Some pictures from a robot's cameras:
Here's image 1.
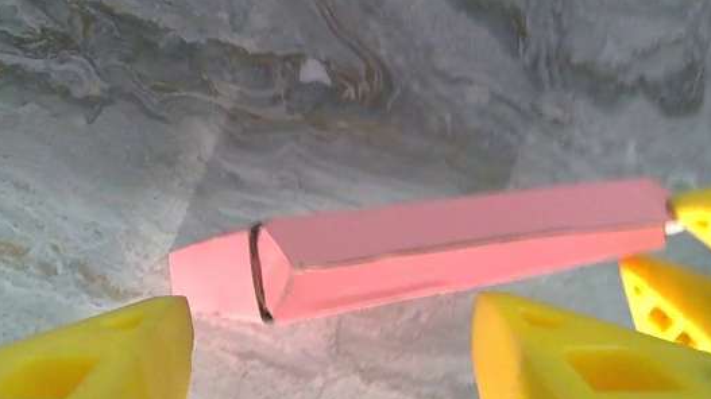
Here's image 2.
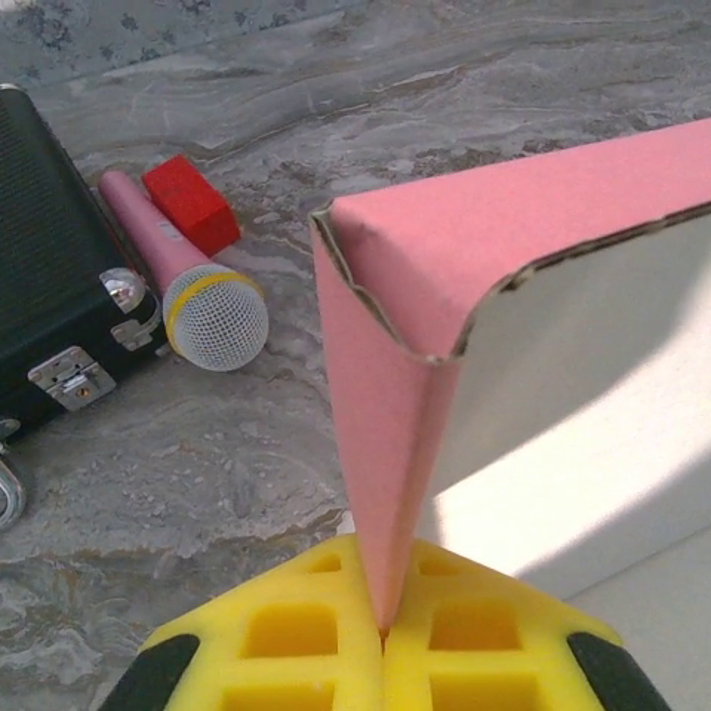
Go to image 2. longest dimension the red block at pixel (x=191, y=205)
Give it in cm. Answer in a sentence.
It comes to about 6.8 cm.

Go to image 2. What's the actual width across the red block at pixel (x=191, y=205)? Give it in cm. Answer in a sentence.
It's about 3.2 cm across.

